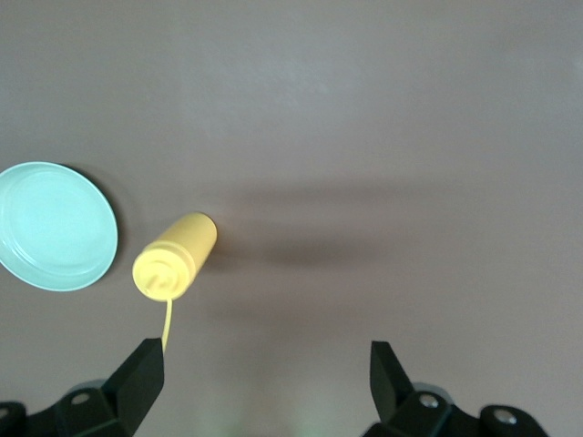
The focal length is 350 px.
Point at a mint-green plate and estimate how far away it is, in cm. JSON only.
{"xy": [57, 220], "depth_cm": 53.5}
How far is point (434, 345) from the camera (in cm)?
59.1
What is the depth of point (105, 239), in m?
0.54
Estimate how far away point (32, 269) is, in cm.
54.8
